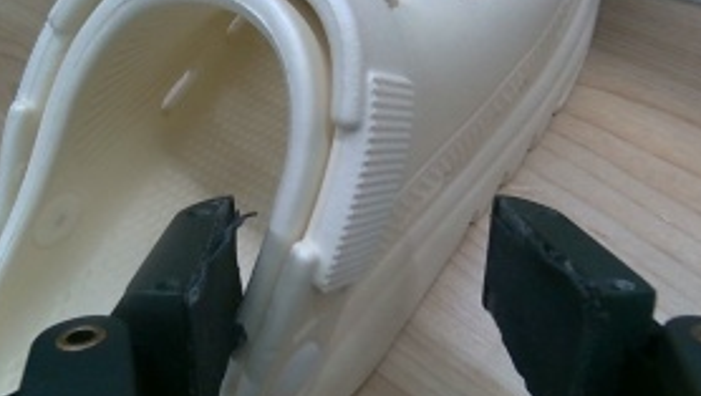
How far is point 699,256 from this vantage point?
0.497 ft

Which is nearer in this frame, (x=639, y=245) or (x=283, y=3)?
(x=283, y=3)

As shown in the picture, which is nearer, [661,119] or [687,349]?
[687,349]

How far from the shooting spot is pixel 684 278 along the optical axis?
0.149 meters

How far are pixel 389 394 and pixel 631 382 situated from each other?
8.7 cm

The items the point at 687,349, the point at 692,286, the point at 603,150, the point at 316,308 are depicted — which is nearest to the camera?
the point at 687,349

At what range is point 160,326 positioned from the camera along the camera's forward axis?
0.068 m

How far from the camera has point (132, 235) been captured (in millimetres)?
178

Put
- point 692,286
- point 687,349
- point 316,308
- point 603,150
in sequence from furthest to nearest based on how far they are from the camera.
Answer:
point 603,150, point 692,286, point 316,308, point 687,349

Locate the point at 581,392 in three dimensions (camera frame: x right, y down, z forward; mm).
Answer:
(30, 26, 73)

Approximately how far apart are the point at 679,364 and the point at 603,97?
5.25 inches

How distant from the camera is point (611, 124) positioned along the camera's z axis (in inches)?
6.86

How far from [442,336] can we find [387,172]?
0.081 metres

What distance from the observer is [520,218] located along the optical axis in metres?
0.091

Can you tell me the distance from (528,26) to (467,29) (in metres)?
0.025

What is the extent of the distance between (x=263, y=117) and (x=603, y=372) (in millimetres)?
143

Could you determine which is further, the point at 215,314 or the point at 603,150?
the point at 603,150

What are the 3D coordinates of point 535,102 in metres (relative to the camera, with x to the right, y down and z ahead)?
(0.054, -0.028, 0.163)

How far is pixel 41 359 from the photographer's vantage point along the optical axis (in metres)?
0.062

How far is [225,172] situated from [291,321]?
0.109m

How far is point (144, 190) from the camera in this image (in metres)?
0.179

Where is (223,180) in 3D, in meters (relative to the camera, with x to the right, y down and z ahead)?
(-0.044, -0.006, 0.187)

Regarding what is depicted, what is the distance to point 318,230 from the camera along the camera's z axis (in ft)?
0.276
